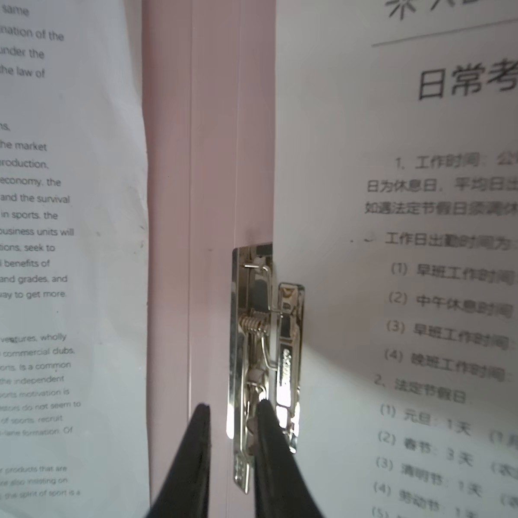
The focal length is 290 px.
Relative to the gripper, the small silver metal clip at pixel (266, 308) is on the right.
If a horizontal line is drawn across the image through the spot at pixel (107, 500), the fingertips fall above it.
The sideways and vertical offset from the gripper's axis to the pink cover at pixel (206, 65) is 1 cm left and 10 cm up.
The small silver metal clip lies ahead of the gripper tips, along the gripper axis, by 4 cm.
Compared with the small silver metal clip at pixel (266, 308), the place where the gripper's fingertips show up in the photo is lower.
